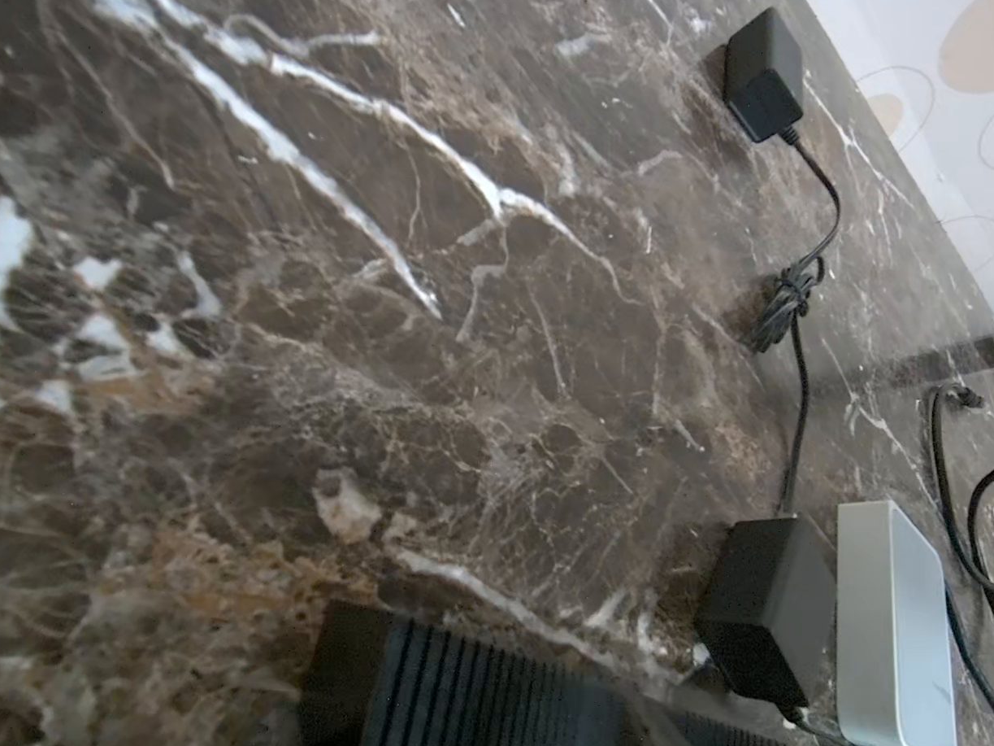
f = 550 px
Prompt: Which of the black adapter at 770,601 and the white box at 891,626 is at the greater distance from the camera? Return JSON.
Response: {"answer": "white box"}

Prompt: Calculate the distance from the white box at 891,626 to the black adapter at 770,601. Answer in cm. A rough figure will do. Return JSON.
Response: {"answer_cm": 11}

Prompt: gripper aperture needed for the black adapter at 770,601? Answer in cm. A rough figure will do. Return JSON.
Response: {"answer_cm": 4}

